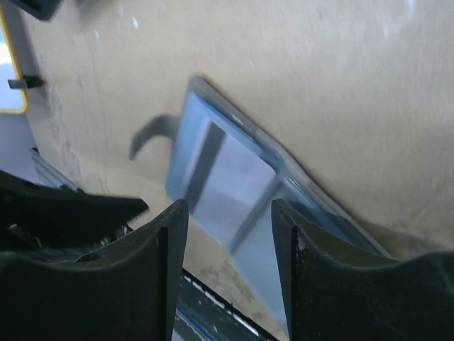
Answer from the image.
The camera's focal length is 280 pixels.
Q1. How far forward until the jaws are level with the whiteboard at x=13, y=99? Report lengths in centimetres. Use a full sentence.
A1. The along-axis distance from the fingertips to the whiteboard at x=13, y=99 works out to 26.4 centimetres.

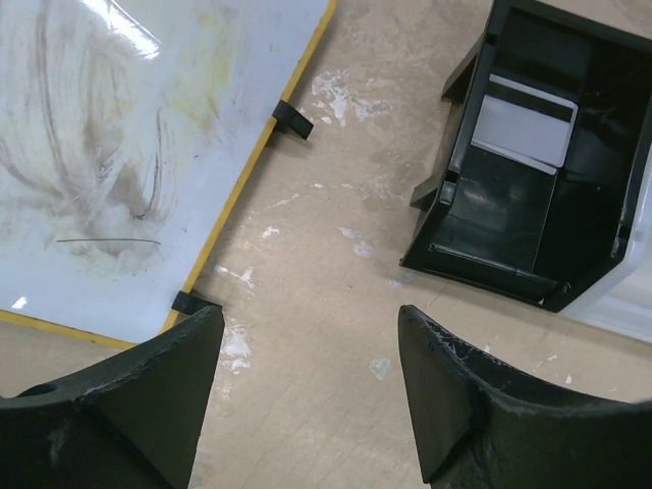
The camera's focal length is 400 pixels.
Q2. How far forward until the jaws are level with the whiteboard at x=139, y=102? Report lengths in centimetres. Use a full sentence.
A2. The along-axis distance from the fingertips to the whiteboard at x=139, y=102 works out to 14.0 centimetres.

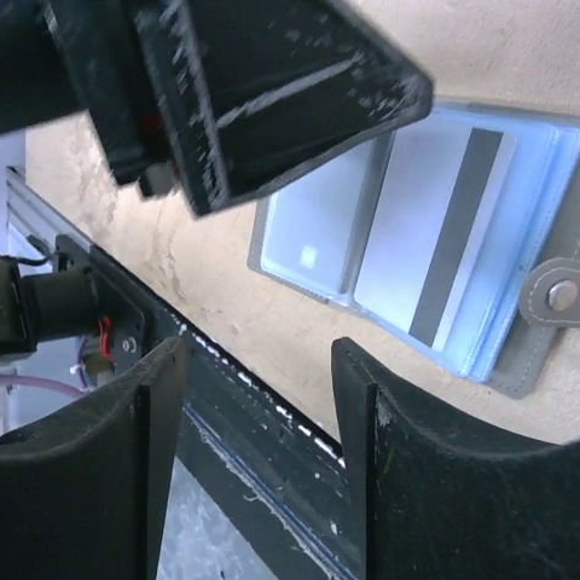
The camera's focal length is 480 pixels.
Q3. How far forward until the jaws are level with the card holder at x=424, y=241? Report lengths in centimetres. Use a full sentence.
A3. The along-axis distance from the fingertips to the card holder at x=424, y=241 works out to 5.7 centimetres.

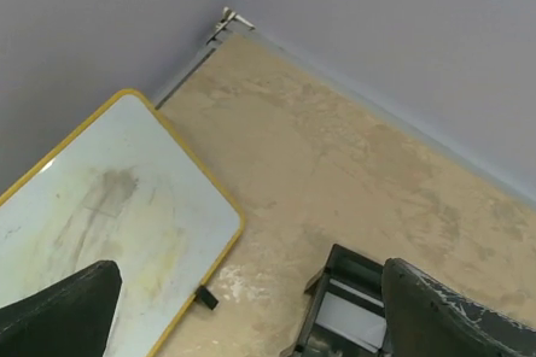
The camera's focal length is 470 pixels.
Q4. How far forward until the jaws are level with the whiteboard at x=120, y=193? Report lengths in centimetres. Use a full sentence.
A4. The along-axis distance from the fingertips to the whiteboard at x=120, y=193 works out to 23.5 centimetres.

